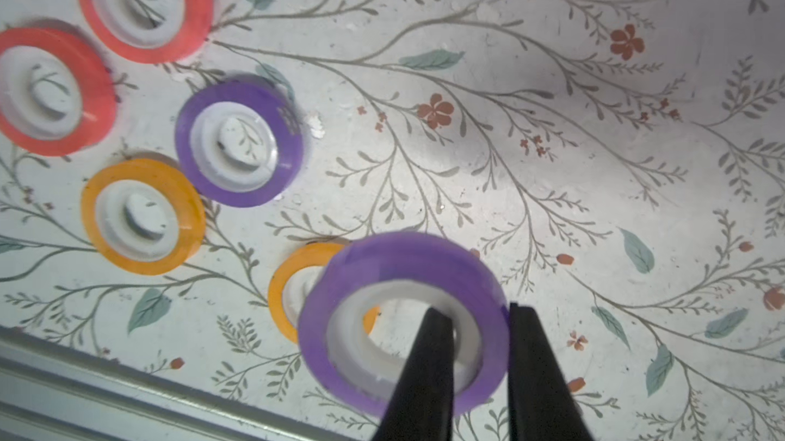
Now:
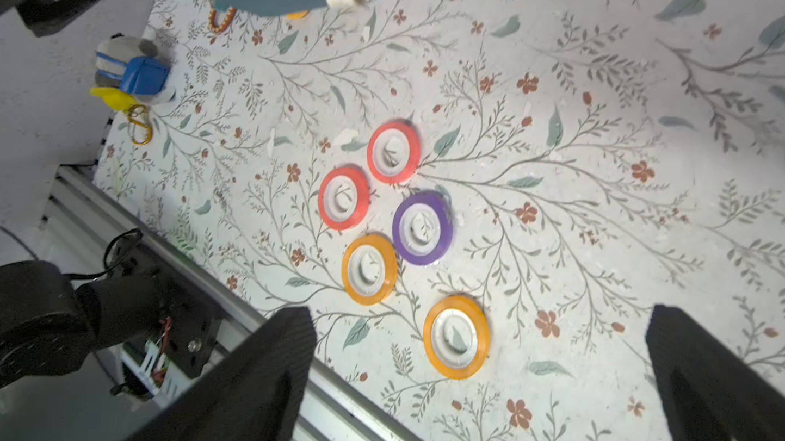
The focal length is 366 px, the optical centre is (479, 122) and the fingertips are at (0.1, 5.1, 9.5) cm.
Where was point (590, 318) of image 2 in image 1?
[528, 252]
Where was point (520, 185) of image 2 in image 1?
[424, 65]
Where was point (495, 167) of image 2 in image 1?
[375, 31]
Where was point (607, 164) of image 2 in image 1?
[573, 29]
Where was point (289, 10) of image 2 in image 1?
out of view
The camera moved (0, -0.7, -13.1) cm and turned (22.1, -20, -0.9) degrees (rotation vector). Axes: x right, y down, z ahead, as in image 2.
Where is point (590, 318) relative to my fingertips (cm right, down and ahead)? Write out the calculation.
Match in image 1: (528, 252)
Lens distortion: small
Corrected for the turn = (528, 252) rotated by (-22.1, 20, 0.9) degrees = (705, 489)
Shift in y = 489 - 318 = 171 px
Pixels from centre = 489 - 122 = 367 px
Depth = (focal length * move down - pixels from centre * move ahead) / shift = (366 * (-0.7) - 367 * (-13.1)) / 171 = (-256.2 - (-4807.7)) / 171 = 4551.5 / 171 = 26.6 cm
Right of the camera ~ 8.1 cm
Down from the camera ~ 13.4 cm
Offset = (right, down, depth) - fingertips = (8.1, 13.4, 26.6) - (0.1, 5.1, 9.5) = (8.0, 8.3, 17.1) cm
Between the fingers? no
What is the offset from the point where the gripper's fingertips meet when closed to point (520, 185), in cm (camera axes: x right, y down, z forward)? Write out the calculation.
Match in image 1: (424, 65)
Lens distortion: small
Corrected for the turn = (424, 65) rotated by (-22.1, 20, 0.9) degrees = (555, 210)
Shift in x = 555 - 520 = 35 px
Pixels from centre = 555 - 479 = 76 px
Depth = (focal length * move right - pixels from centre * move ahead) / shift = (366 * 0 - 76 * (-13.1)) / 35 = (0 - (-995.6)) / 35 = 995.6 / 35 = 28.4 cm
Right of the camera ~ 3.2 cm
Down from the camera ~ 4.6 cm
Offset = (right, down, depth) - fingertips = (3.2, 4.6, 28.4) - (0.1, 5.1, 9.5) = (3.1, -0.5, 18.9) cm
Between the fingers? no
